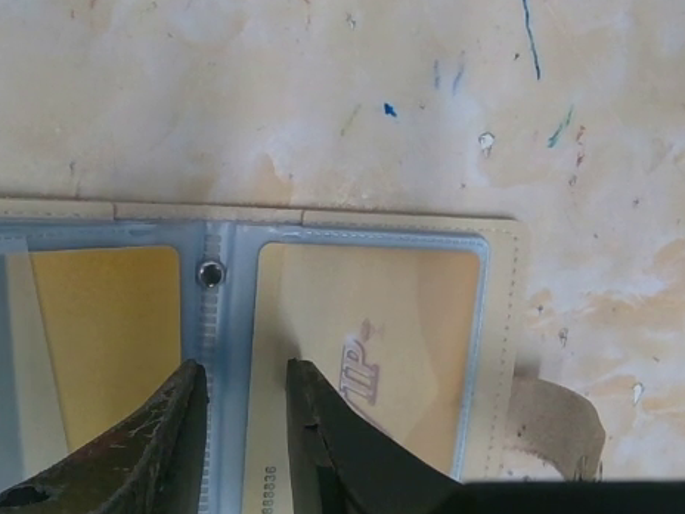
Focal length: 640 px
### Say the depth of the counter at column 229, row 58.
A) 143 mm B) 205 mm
A)

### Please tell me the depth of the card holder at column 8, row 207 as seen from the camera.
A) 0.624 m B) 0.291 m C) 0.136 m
C)

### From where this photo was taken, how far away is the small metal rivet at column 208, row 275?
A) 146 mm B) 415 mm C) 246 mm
A)

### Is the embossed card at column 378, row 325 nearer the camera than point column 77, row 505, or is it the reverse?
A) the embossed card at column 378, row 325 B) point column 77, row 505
B)

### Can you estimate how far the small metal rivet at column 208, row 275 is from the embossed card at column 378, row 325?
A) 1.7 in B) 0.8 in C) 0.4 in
A)

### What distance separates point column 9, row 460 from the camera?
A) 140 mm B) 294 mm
A)

